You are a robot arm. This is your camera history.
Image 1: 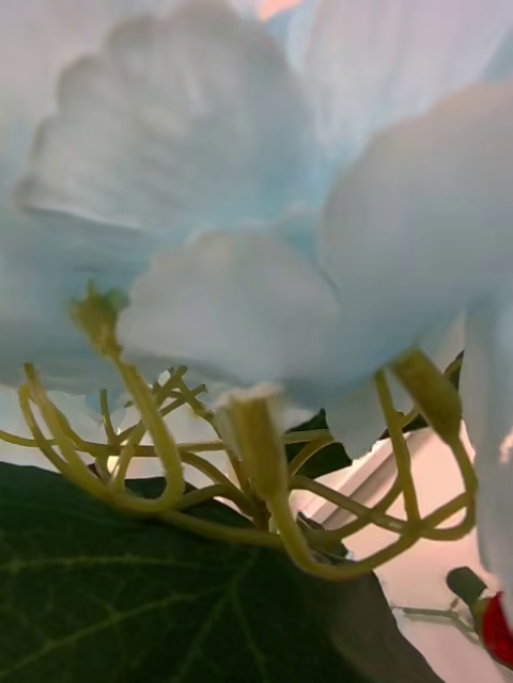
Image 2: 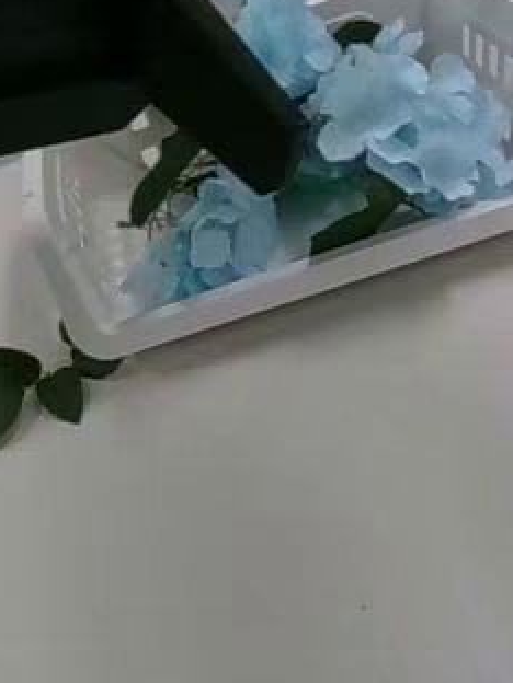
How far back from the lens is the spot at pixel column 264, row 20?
55.1cm
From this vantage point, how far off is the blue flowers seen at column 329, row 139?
55.0cm
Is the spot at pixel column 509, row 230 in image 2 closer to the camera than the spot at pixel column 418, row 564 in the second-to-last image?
no
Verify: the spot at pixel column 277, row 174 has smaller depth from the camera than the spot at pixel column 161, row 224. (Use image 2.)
yes
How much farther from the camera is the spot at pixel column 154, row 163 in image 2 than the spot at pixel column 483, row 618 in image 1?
41.0cm
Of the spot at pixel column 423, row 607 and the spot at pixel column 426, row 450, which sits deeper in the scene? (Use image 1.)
the spot at pixel column 426, row 450
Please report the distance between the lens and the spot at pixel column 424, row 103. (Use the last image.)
55.3cm
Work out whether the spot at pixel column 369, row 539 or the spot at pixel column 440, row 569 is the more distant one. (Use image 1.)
the spot at pixel column 369, row 539
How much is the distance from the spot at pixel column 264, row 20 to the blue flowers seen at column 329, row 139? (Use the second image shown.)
8.6cm
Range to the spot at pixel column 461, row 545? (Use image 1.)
44.7cm
